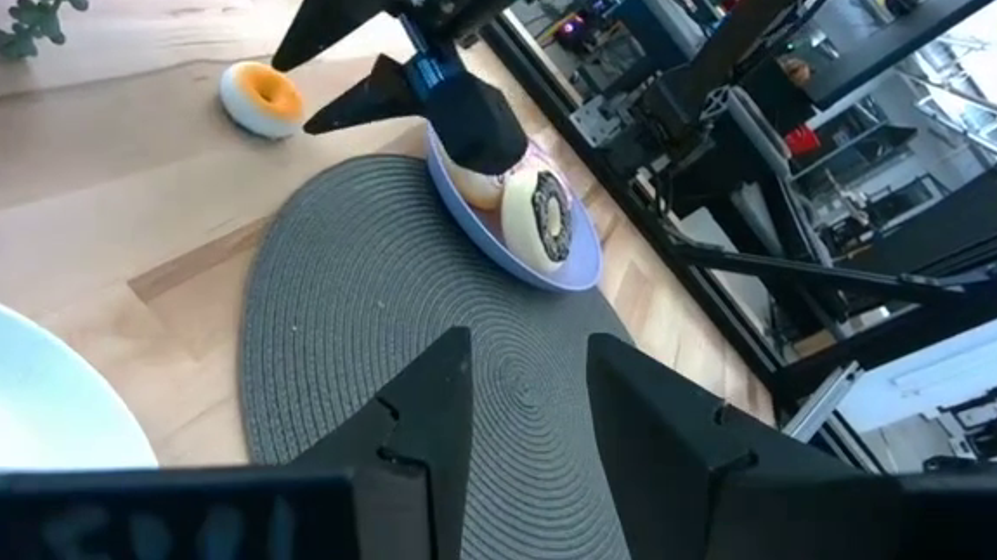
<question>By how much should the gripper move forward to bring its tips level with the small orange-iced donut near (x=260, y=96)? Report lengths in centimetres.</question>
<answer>24.0</answer>
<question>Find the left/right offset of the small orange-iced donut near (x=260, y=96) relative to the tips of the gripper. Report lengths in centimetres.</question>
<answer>left: 14.2</answer>
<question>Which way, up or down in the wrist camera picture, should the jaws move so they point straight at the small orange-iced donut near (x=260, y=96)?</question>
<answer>up</answer>
